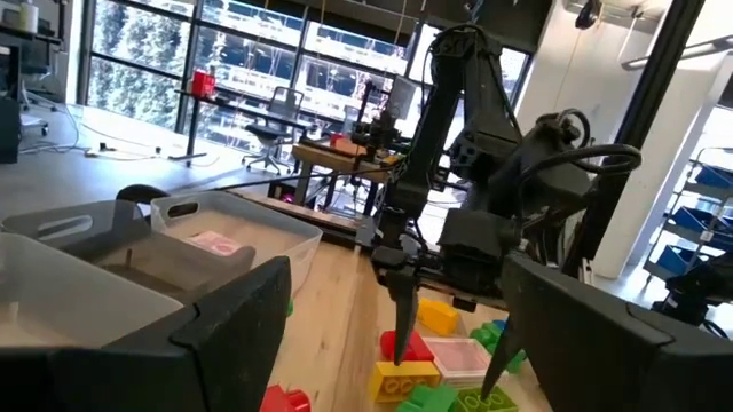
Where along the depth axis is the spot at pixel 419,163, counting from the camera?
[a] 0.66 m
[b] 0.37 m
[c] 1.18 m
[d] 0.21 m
a
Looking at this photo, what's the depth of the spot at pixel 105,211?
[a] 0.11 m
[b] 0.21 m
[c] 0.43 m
c
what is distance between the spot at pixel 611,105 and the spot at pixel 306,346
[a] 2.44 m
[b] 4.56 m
b
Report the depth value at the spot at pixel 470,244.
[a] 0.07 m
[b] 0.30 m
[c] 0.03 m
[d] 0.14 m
b
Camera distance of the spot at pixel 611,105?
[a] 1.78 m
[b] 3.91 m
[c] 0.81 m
b
